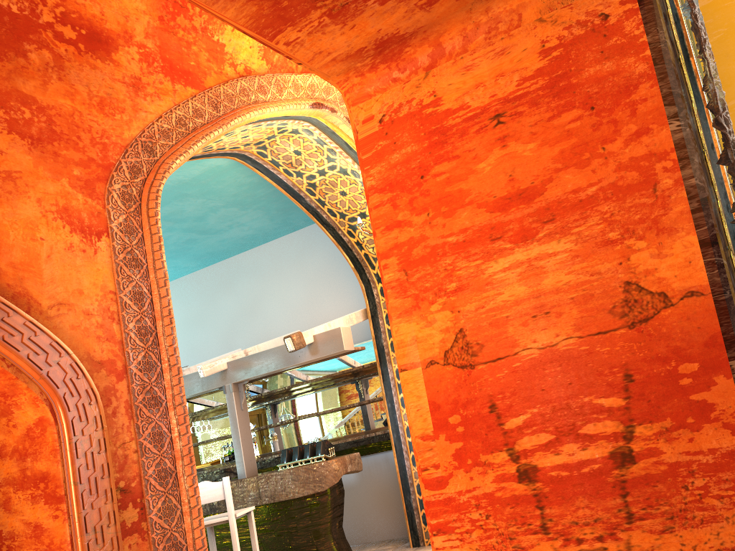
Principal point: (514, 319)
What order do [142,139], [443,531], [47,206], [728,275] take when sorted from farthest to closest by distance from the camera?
[142,139], [47,206], [443,531], [728,275]

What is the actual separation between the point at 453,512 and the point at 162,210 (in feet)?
21.7

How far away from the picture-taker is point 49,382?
9.84 ft

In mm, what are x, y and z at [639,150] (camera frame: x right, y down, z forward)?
(361, -500, 1809)

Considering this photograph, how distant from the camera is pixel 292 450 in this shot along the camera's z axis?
6.92 metres

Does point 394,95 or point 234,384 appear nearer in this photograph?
point 394,95

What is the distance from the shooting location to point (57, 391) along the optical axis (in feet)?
9.92

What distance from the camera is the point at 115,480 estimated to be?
3214mm

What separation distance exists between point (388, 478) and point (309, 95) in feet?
15.9

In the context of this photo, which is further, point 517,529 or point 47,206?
point 47,206

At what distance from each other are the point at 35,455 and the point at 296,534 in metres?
3.96

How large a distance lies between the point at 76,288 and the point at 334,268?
5.21 metres

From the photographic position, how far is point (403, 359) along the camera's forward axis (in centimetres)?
212

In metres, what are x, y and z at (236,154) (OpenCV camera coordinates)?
(-2.75, -1.61, 5.99)

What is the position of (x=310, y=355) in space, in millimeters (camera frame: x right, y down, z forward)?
(-2218, 394, 6652)

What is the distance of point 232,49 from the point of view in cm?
466

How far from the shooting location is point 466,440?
2.01m

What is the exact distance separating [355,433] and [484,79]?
6.86 metres

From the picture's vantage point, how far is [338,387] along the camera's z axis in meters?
8.29

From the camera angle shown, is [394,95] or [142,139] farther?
[142,139]

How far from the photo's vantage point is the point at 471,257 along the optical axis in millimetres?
2020

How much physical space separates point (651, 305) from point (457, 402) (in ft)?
2.32

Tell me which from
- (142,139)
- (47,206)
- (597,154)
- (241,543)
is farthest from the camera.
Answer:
(241,543)
